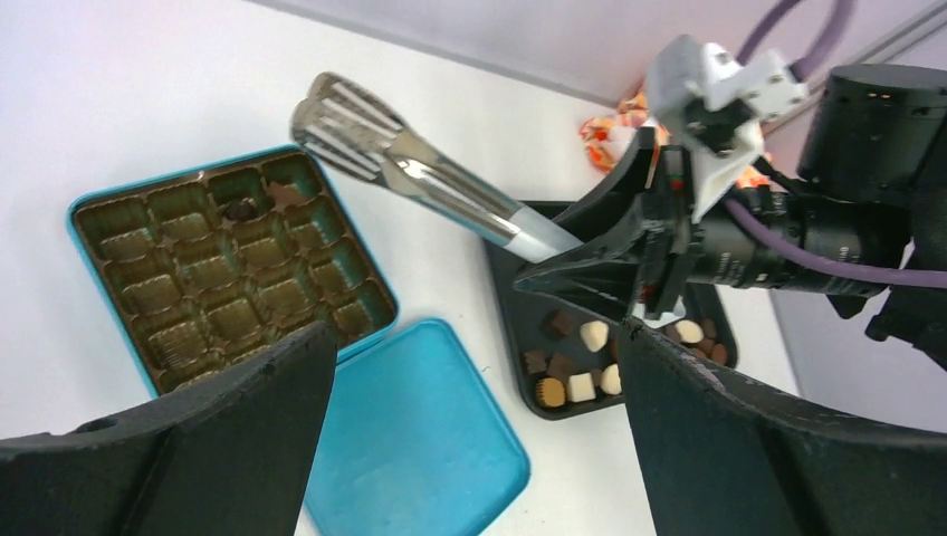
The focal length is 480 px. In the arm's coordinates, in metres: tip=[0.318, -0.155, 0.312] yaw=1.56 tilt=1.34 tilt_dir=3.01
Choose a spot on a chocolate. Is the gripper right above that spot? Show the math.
Chocolate: pixel (561, 323)
Where the gripper would land: (318, 431)
Gap right in the image ≈ 0.240 m
Gap up in the image ≈ 0.122 m
Image right, in the arm's axes = (cos(yaw), sin(yaw)) = (cos(1.56), sin(1.56)) = (0.011, 1.000)
Image up, in the arm's axes = (-sin(yaw), cos(yaw)) = (-1.000, 0.011)
Move = gap right × image right + gap up × image up = 0.240 × (0.011, 1.000) + 0.122 × (-1.000, 0.011) = (-0.119, 0.241) m
New position = tip + move = (0.318, -0.155) + (-0.119, 0.241) = (0.199, 0.086) m
Length of the move = √((-0.119)² + 0.241²) = 0.269 m
Lined up (within 0.02 m)? 0.269 ≥ 0.02, so no
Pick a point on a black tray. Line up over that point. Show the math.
Black tray: pixel (524, 307)
Where the gripper would land: (318, 431)
Gap right in the image ≈ 0.201 m
Gap up in the image ≈ 0.137 m
Image right, in the arm's axes = (cos(yaw), sin(yaw)) = (cos(1.56), sin(1.56)) = (0.011, 1.000)
Image up, in the arm's axes = (-sin(yaw), cos(yaw)) = (-1.000, 0.011)
Move = gap right × image right + gap up × image up = 0.201 × (0.011, 1.000) + 0.137 × (-1.000, 0.011) = (-0.135, 0.203) m
New position = tip + move = (0.318, -0.155) + (-0.135, 0.203) = (0.183, 0.048) m
Length of the move = √((-0.135)² + 0.203²) = 0.244 m
Already lined up (within 0.02 m)? 0.244 ≥ 0.02, so no
